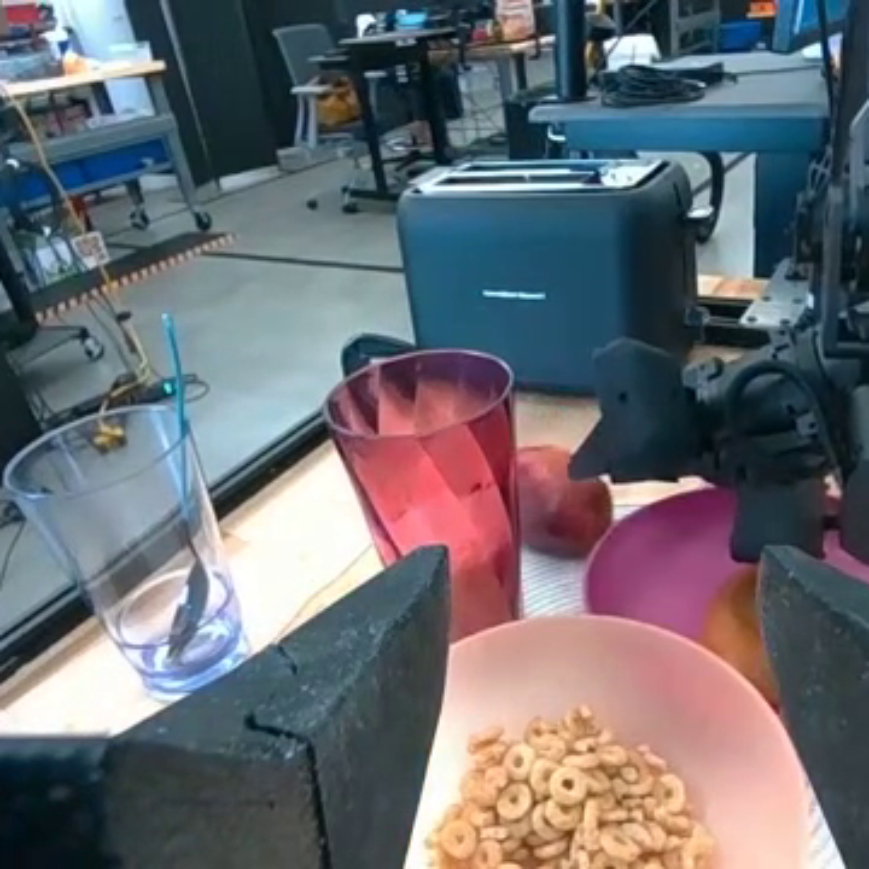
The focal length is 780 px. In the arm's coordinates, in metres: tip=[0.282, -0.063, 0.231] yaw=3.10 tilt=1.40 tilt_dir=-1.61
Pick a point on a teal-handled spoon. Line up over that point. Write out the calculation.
Teal-handled spoon: pixel (182, 418)
Where the gripper would land: below the picture
Error right in the picture: about -0.197 m
Error up in the picture: about 0.267 m
Picture right, in the arm's axes = (cos(yaw), sin(yaw)) = (cos(3.10), sin(3.10)) = (-0.999, 0.042)
Picture up, in the arm's axes = (-sin(yaw), cos(yaw)) = (-0.042, -0.999)
Move = error right * picture right + error up * picture up = -0.197 * (-0.999, 0.042) + 0.267 * (-0.042, -0.999) = (0.186, -0.275) m
New position = tip + move = (0.282, -0.063) + (0.186, -0.275) = (0.468, -0.338) m
Distance to move = sqrt(0.186^2 + (-0.275)^2) = 0.332 m
Lined up to begin with (within 0.02 m)? 0.332 >= 0.02, so no
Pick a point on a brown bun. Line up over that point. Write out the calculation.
Brown bun: pixel (737, 633)
Where the gripper would land: below the picture
Error right in the picture: about 0.082 m
Error up in the picture: about 0.217 m
Picture right, in the arm's axes = (cos(yaw), sin(yaw)) = (cos(3.10), sin(3.10)) = (-0.999, 0.042)
Picture up, in the arm's axes = (-sin(yaw), cos(yaw)) = (-0.042, -0.999)
Move = error right * picture right + error up * picture up = 0.082 * (-0.999, 0.042) + 0.217 * (-0.042, -0.999) = (-0.091, -0.213) m
New position = tip + move = (0.282, -0.063) + (-0.091, -0.213) = (0.191, -0.276) m
Distance to move = sqrt((-0.091)^2 + (-0.213)^2) = 0.232 m
Lined up to begin with (within 0.02 m)? 0.232 >= 0.02, so no
